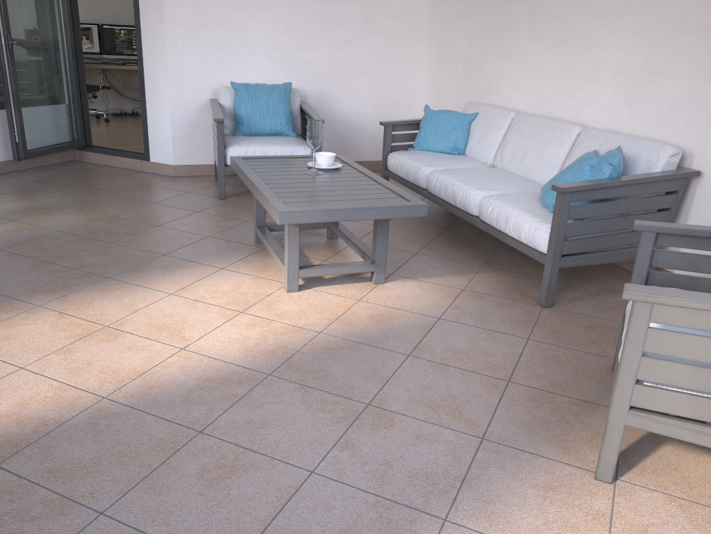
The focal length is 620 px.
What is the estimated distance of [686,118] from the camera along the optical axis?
10.1 ft

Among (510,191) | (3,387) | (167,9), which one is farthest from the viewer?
(167,9)

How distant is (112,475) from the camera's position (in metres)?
1.73

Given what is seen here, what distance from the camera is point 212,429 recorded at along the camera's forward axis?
195 cm

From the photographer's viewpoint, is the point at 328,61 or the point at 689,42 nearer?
the point at 689,42

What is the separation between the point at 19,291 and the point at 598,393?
2.55 m

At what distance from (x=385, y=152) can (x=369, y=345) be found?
2.45 metres

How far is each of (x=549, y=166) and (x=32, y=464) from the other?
305cm

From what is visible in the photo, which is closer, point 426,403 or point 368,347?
point 426,403

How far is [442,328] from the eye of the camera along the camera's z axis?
2.71 metres

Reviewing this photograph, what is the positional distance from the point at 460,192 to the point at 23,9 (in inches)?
146

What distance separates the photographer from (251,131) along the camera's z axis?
480 centimetres

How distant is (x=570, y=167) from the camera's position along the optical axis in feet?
10.1

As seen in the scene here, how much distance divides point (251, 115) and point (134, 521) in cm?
371

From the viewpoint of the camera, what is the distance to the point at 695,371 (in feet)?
5.24

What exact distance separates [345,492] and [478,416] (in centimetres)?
60

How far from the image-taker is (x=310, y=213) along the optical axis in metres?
2.66

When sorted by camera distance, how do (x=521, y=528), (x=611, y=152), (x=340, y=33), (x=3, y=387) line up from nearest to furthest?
(x=521, y=528), (x=3, y=387), (x=611, y=152), (x=340, y=33)

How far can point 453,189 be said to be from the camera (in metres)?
3.72

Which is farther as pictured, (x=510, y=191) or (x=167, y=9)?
(x=167, y=9)

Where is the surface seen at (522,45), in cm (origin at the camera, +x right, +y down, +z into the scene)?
(116, -154, 429)

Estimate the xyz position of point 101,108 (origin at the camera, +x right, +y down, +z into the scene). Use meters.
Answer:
(-3.82, -2.38, 9.24)

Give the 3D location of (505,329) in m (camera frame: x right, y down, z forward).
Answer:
(0.66, 0.28, 2.72)
